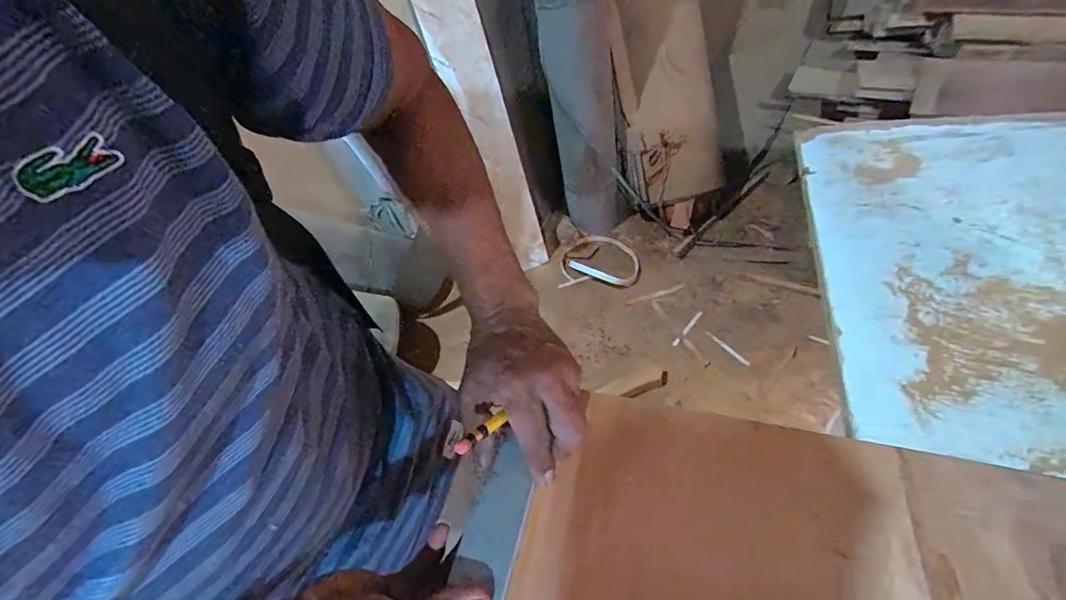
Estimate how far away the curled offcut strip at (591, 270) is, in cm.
169.1
